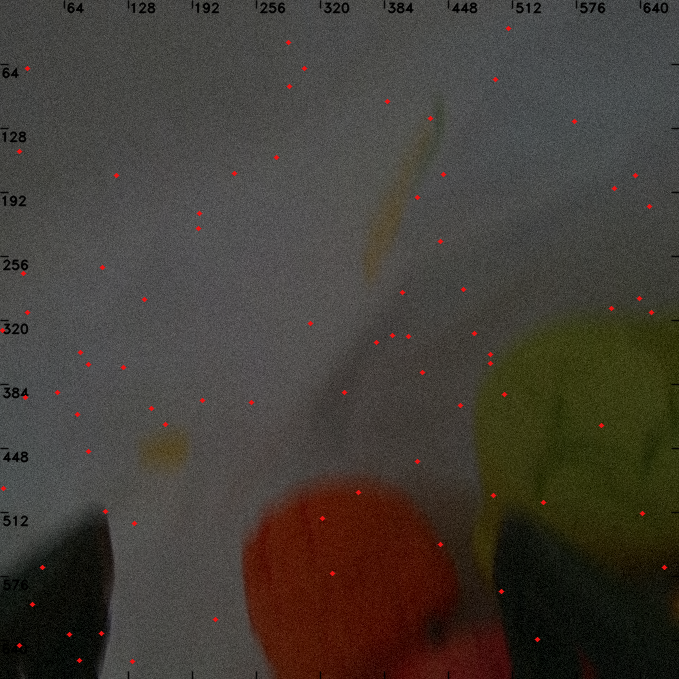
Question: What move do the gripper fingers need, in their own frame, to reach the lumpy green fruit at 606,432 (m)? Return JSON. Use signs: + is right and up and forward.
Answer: {"right_m": 0.063, "up_m": 0.005, "forward_m": 0.026}

